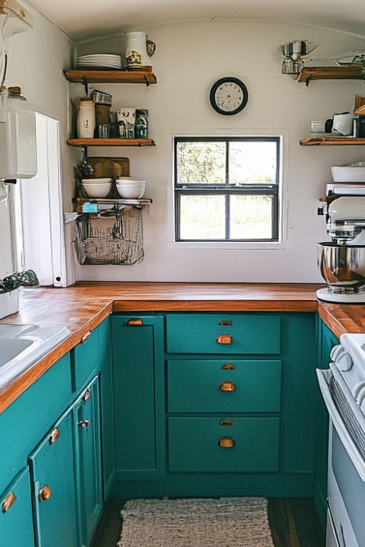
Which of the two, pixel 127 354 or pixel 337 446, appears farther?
pixel 127 354

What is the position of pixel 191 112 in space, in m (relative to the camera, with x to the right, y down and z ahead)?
(0.06, -0.86, 4.08)

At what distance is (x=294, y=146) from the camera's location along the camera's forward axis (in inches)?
160

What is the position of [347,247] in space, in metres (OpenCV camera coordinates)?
(0.67, -0.10, 2.95)

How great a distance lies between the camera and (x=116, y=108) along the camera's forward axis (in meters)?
4.10

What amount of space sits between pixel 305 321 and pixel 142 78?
63.4 inches

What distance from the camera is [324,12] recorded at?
376 centimetres

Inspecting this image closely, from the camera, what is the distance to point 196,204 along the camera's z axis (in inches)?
163

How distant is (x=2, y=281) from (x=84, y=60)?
1493mm

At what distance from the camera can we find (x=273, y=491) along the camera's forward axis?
10.9ft

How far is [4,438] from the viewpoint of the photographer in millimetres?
1723

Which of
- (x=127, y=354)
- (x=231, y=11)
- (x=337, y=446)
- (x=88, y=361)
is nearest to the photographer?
(x=337, y=446)

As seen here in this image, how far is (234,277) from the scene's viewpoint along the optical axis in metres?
4.14

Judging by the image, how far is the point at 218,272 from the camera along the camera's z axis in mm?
4139

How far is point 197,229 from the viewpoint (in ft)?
13.6

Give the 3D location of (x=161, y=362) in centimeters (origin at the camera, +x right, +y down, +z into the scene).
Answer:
(-9, 40, 326)

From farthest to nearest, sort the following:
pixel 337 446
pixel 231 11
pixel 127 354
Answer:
pixel 231 11
pixel 127 354
pixel 337 446

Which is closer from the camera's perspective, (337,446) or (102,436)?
(337,446)

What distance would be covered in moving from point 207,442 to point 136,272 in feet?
3.97

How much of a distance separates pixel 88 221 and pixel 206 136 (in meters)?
0.79

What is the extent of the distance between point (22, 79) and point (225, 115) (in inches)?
47.7

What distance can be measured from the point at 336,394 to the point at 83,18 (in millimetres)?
2483

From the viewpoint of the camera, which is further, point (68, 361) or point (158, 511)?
point (158, 511)
